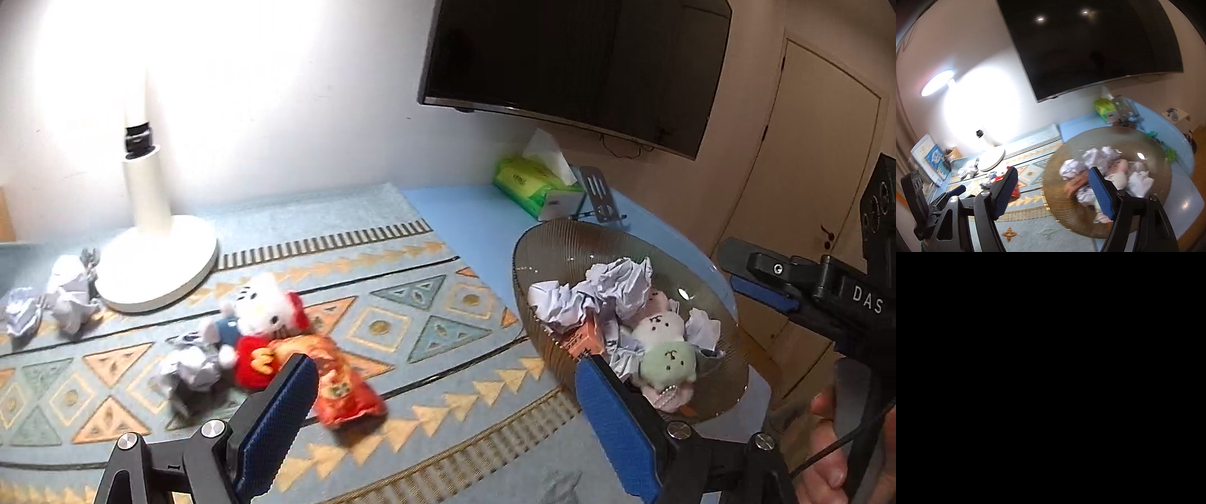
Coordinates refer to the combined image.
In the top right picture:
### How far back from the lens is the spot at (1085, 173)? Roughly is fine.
About 23 centimeters from the camera.

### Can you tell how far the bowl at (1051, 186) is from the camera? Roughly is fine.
That's 23 centimeters.

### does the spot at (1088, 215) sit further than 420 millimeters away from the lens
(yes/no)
No

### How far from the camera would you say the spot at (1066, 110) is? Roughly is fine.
52 centimeters, roughly.

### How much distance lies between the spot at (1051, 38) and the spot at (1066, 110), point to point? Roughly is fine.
They're about 31 centimeters apart.

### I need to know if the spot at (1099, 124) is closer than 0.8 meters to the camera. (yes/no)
Yes

